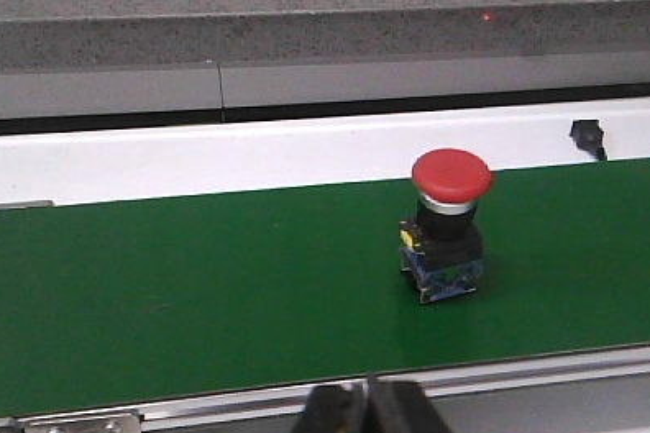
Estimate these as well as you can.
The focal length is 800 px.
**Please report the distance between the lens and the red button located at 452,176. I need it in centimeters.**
About 37.3 centimeters.

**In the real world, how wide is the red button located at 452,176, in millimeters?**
Looks like 37 millimeters.

